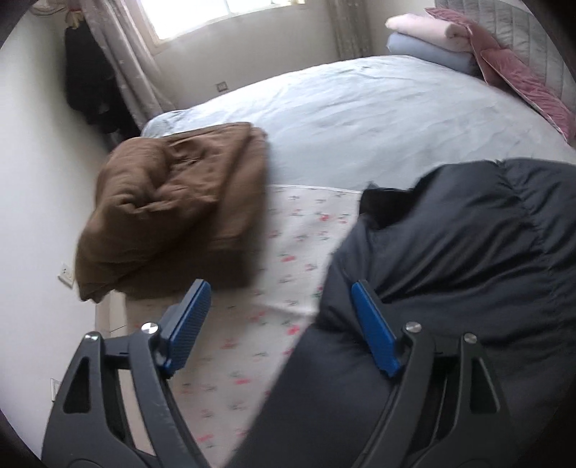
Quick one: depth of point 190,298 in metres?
0.092
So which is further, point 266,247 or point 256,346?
point 266,247
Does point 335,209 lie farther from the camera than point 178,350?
Yes.
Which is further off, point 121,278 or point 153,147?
point 153,147
